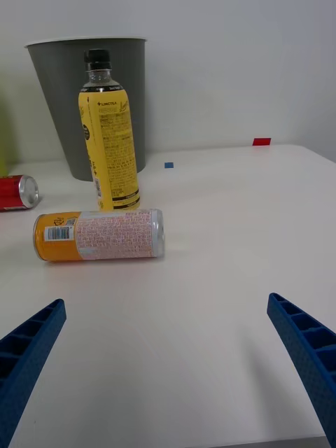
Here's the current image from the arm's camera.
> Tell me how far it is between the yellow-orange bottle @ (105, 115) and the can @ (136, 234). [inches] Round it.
6 in
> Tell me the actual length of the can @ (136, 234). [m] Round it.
0.13 m
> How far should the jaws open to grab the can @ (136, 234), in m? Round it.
0.05 m
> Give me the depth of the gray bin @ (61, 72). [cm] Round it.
42 cm
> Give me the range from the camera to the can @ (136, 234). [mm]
276 mm
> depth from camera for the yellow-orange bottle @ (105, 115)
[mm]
330 mm
